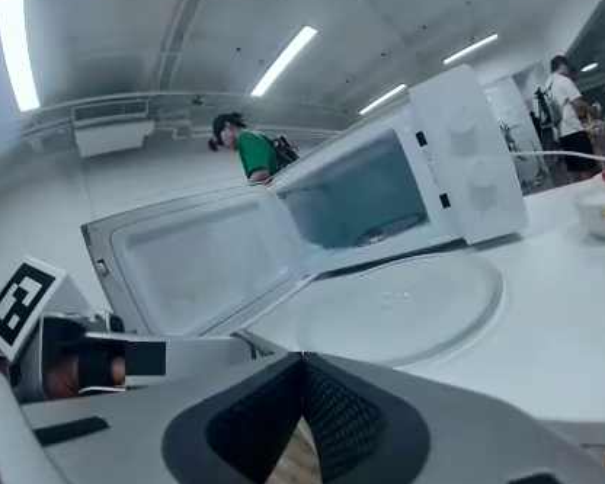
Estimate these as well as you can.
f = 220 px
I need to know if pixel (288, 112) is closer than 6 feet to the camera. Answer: No.
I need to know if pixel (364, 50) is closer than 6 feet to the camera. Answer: No.
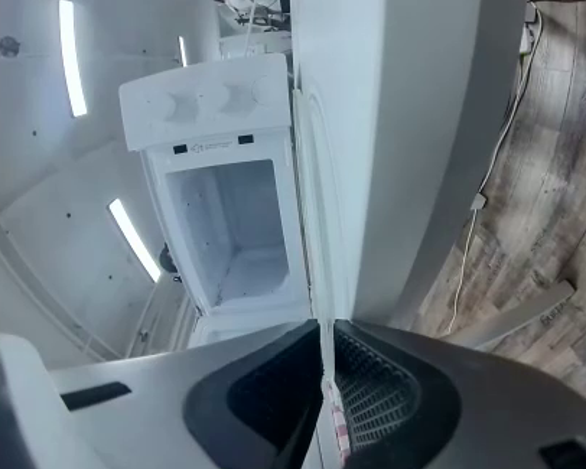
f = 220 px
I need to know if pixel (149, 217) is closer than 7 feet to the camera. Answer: No.
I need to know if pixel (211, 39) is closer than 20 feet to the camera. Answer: Yes.
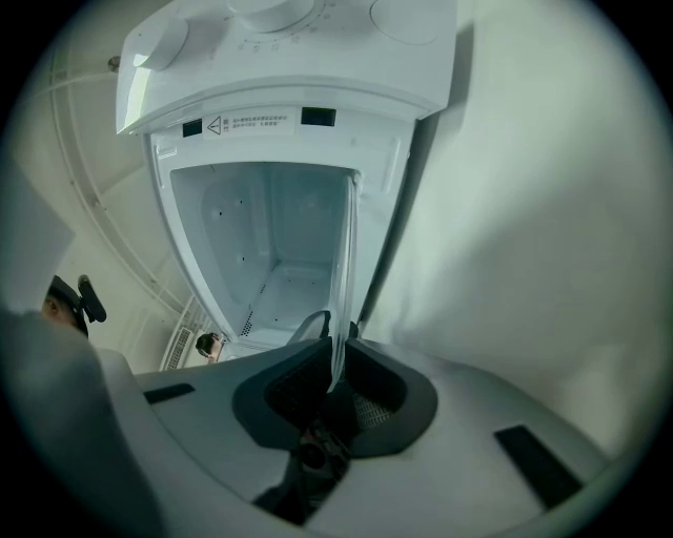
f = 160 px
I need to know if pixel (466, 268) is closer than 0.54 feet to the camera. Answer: Yes.
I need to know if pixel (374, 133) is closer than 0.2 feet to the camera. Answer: No.
